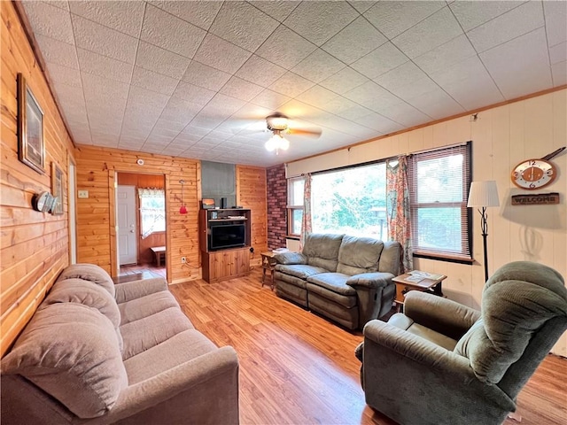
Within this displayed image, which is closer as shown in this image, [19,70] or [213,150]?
[19,70]

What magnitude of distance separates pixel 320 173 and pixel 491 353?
146 inches

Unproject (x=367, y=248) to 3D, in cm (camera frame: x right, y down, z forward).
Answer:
(117, 50, 331)

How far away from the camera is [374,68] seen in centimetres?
180

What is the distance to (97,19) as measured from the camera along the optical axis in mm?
1308

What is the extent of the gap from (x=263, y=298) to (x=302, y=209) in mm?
1999

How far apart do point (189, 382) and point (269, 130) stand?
2.68 metres

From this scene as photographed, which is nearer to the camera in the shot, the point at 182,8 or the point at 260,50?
the point at 182,8

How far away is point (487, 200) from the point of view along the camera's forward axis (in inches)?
87.7

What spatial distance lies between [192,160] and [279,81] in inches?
132

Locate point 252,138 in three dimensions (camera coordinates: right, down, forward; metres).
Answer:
(-0.45, -1.08, 3.46)

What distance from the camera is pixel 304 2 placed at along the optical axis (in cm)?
122

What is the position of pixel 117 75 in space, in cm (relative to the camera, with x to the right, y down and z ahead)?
(-129, -106, 184)

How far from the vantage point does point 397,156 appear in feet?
10.7

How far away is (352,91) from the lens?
215cm

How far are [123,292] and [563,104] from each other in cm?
444

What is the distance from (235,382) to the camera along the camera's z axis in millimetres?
1301

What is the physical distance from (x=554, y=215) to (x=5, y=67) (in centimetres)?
395

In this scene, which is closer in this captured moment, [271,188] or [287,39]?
[287,39]

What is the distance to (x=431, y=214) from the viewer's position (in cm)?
303

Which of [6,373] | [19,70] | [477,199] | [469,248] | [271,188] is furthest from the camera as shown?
[271,188]

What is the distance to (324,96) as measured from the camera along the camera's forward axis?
88.7 inches

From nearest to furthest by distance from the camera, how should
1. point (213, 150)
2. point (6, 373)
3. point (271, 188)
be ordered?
point (6, 373), point (213, 150), point (271, 188)
